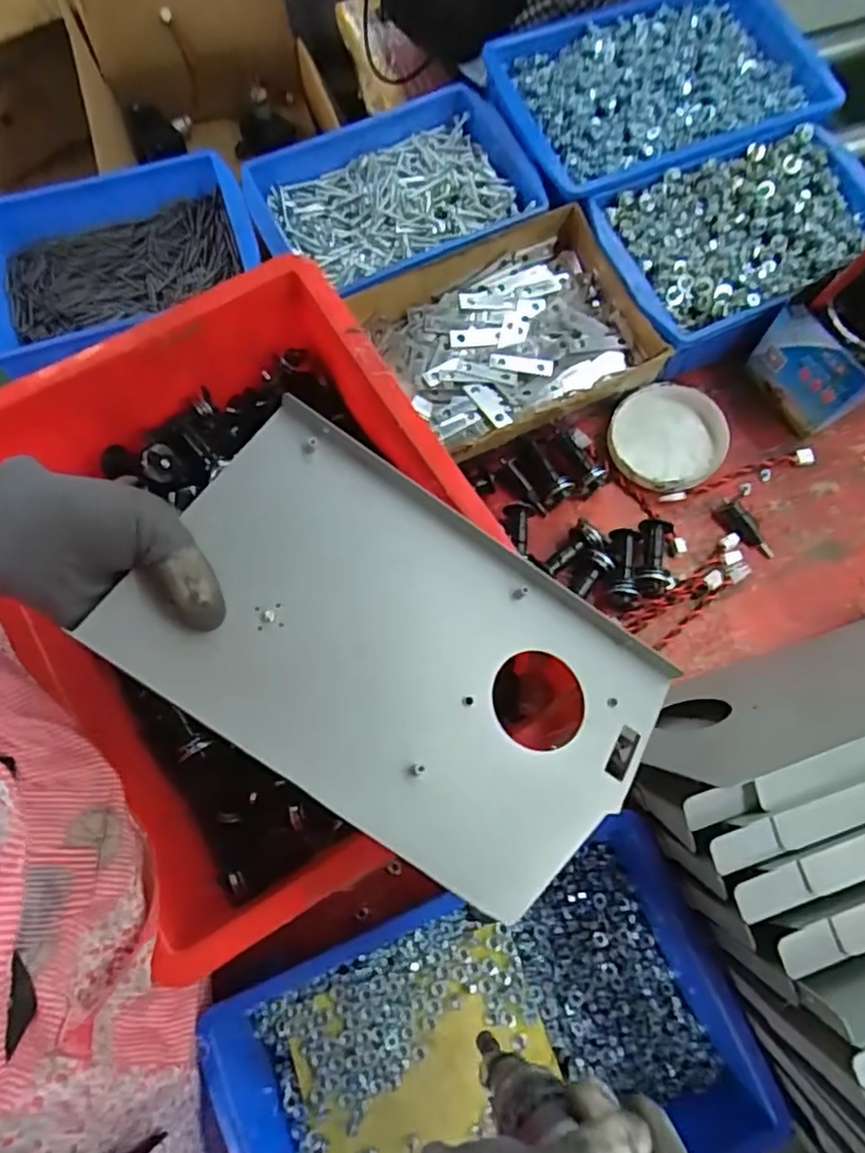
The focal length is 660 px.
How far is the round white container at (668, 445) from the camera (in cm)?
59.3
